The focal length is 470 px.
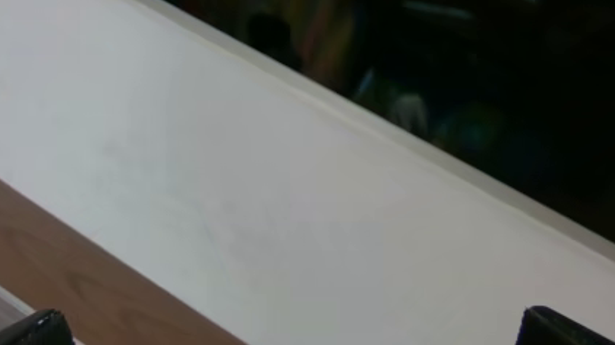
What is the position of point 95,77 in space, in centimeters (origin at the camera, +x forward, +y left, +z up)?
(69.0, 31.6, 14.1)

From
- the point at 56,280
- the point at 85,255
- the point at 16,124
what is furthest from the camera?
the point at 16,124

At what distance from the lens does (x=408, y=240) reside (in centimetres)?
62.6

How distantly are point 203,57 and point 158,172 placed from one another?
0.586ft

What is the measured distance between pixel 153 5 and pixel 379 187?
1.351 ft

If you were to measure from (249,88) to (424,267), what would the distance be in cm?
33.5

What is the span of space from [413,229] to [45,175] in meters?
0.559

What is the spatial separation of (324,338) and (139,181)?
0.350 m

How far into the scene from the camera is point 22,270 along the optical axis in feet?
1.867

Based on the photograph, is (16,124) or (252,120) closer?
(252,120)

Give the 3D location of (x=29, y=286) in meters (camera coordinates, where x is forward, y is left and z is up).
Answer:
(0.551, 0.334, -0.137)

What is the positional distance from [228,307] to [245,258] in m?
0.080

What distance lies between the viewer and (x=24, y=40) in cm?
71.0

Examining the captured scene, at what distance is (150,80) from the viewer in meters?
0.673

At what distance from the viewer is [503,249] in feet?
1.995

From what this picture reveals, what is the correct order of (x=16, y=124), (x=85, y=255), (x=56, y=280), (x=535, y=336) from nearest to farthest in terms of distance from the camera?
1. (x=535, y=336)
2. (x=56, y=280)
3. (x=85, y=255)
4. (x=16, y=124)

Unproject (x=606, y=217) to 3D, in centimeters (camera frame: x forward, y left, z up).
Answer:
(66.2, -40.9, -6.2)

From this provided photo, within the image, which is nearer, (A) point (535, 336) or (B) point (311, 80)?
(A) point (535, 336)

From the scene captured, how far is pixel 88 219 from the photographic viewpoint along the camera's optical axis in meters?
0.710

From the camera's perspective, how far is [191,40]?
65.8cm

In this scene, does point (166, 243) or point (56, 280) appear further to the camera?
point (166, 243)

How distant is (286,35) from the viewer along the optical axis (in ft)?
2.351

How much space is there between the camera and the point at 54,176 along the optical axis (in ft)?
2.347
